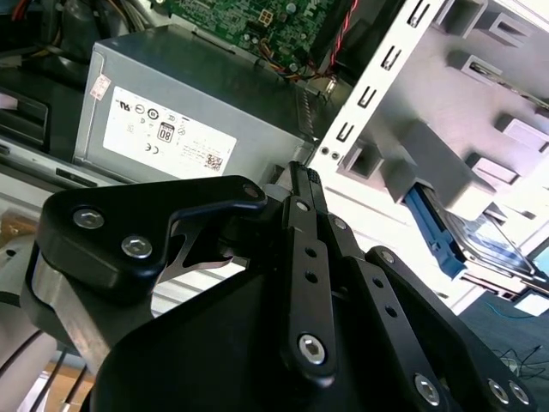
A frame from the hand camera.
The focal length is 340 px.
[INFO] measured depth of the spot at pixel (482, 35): 308 mm
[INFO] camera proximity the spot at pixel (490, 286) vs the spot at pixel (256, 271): the spot at pixel (256, 271)
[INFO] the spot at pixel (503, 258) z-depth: 286 mm
